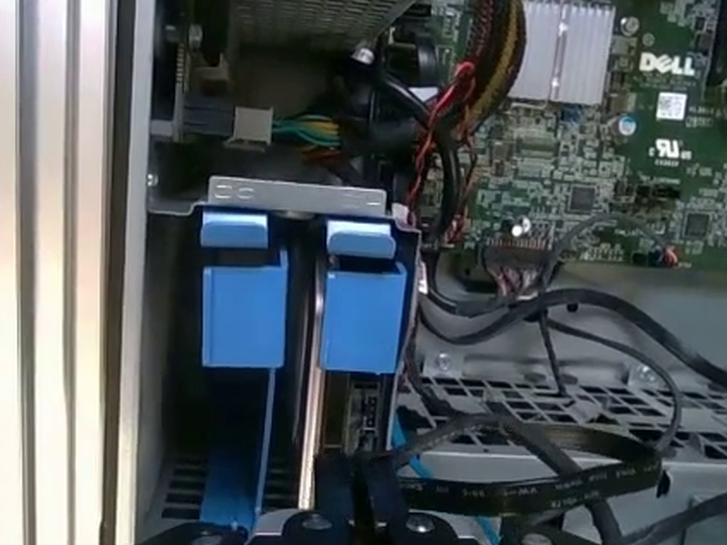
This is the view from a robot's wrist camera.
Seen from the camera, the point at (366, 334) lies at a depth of 17.7 centimeters.
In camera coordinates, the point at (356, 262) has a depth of 17.6 centimeters.
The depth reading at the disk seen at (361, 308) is 17.5 centimeters.
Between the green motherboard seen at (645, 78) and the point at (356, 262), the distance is 21.2 centimeters.
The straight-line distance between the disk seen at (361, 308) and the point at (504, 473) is 11.6 centimeters.
